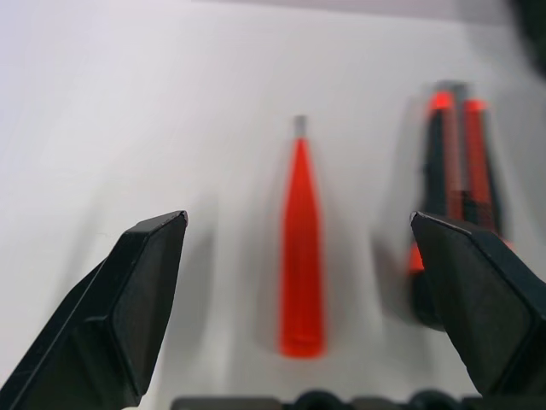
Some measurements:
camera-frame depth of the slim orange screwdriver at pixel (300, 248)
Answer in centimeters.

13.5

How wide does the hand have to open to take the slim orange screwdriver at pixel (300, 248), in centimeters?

1.5

